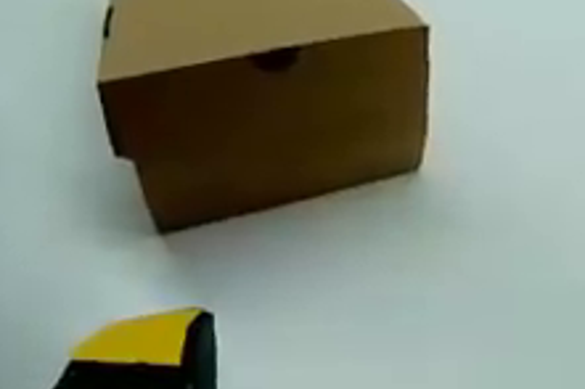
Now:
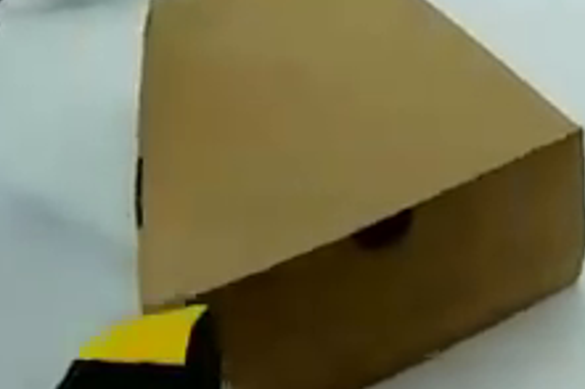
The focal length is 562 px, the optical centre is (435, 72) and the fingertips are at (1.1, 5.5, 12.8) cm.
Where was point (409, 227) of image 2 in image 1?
[294, 61]
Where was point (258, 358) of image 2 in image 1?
[152, 163]
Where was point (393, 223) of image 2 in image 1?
[282, 55]
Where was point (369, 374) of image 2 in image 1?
[244, 202]
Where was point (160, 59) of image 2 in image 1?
out of view
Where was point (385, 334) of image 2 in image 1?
[258, 164]
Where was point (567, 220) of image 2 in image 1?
[412, 102]
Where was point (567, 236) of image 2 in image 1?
[412, 117]
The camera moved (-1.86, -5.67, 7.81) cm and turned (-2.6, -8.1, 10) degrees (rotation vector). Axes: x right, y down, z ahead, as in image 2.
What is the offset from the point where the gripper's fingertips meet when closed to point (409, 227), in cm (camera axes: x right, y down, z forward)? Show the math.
Same point in image 1: (294, 61)
Lens distortion: small
Corrected for the turn = (294, 61) rotated by (2.6, 8.1, -10) degrees = (374, 53)
Parallax in y = 53 - 227 = -174 px
Pixels from centre = 53 - 72 = -19 px
Depth = (focal length * move down - pixels from centre * move ahead) / parallax = (562 * (-5.67) - (-19) * 7.81) / (-174) = (-3186.54 - (-148.39)) / (-174) = -3038.15 / (-174) = 17.5 cm
Right of the camera ≈ -0.9 cm
Down from the camera ≈ 5.0 cm
Offset = (right, down, depth) - fingertips = (-0.9, 5.0, 17.5) - (1.1, 5.5, 12.8) = (-2.0, -0.5, 4.7) cm
If I closed now, would that point be between the fingertips? no
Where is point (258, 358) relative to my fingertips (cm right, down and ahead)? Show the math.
Same point in image 1: (152, 163)
Lens distortion: too large to triangulate
Depth by eye ≈ 16.9 cm
Right of the camera ≈ -6.1 cm
Down from the camera ≈ 9.9 cm
Offset = (right, down, depth) - fingertips = (-6.1, 9.9, 16.9) - (1.1, 5.5, 12.8) = (-7.2, 4.4, 4.1) cm
If I closed now, would that point be between the fingertips? no
